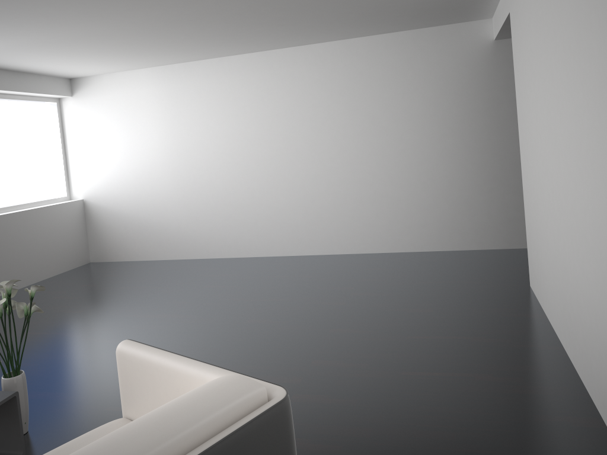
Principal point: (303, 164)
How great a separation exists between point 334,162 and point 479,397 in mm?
3756

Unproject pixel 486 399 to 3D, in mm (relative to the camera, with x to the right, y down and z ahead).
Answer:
(913, 1169, 2598)

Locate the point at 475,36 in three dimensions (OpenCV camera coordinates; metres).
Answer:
(1.86, -1.39, 5.64)

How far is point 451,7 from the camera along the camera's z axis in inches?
195

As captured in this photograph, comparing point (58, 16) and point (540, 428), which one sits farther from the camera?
point (58, 16)

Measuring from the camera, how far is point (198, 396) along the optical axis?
140 centimetres

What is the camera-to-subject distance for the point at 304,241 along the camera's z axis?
20.7 ft

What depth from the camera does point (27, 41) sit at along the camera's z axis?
4715 millimetres

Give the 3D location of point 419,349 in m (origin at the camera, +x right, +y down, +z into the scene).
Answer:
(0.73, 1.16, 3.27)

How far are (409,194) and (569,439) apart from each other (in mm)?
3814

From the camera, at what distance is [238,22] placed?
15.5 ft

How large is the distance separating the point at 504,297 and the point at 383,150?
2333mm

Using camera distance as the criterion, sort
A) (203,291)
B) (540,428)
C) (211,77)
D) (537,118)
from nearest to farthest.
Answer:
1. (540,428)
2. (537,118)
3. (203,291)
4. (211,77)

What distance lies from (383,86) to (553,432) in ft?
13.8

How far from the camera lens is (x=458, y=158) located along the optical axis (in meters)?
5.77

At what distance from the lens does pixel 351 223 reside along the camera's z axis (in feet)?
20.1

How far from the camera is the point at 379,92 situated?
5.95 meters

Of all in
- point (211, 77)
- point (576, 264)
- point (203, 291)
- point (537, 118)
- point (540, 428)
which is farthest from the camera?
point (211, 77)

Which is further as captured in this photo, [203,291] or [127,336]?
[203,291]

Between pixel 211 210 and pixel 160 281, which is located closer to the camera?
pixel 160 281

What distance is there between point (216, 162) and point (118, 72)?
178 centimetres

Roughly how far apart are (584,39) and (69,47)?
461cm

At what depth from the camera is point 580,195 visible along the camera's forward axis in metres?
2.42
